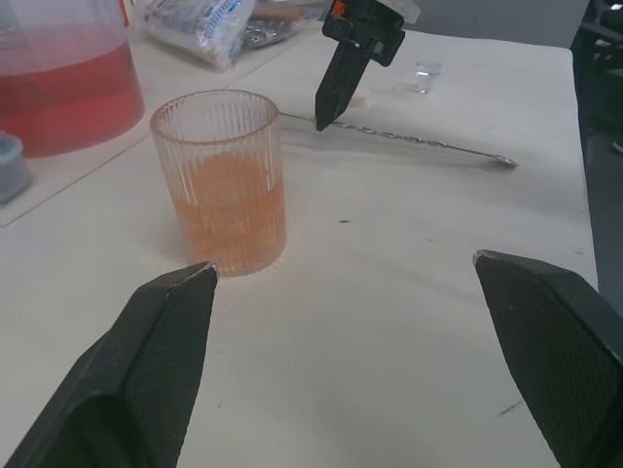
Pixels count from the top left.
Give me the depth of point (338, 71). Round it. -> Around 12 in
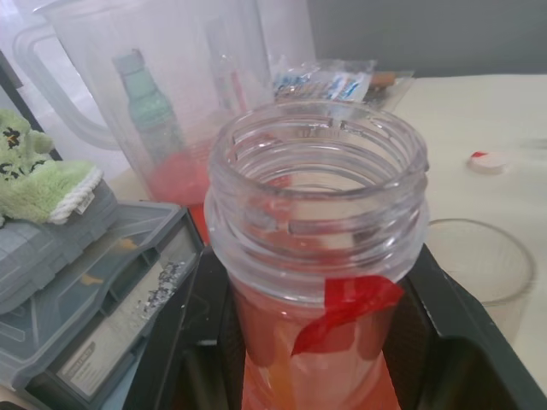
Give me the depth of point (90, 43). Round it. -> Around 10 in
